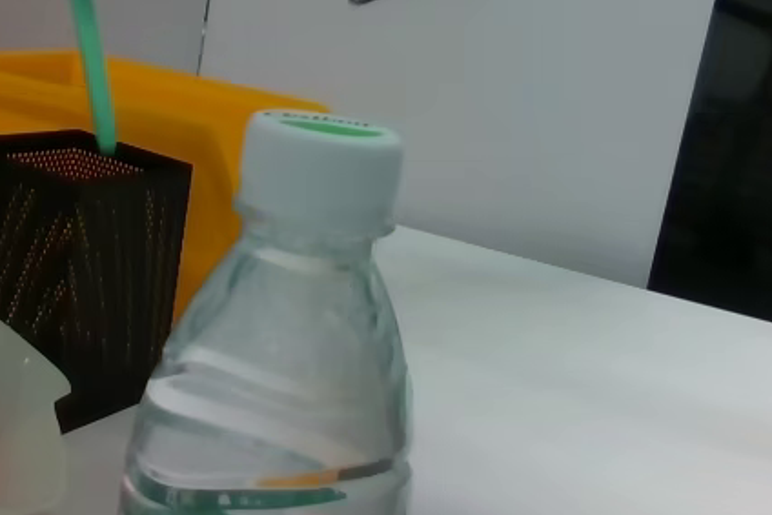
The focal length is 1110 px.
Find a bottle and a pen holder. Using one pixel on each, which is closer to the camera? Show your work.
Bottle: pixel (264, 490), depth ≈ 20.4 cm
Pen holder: pixel (66, 233), depth ≈ 43.1 cm
Depths: 20.4 < 43.1
Answer: bottle
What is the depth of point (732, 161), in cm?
224.2
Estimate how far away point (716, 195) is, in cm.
225.3
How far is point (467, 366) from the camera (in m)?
0.606
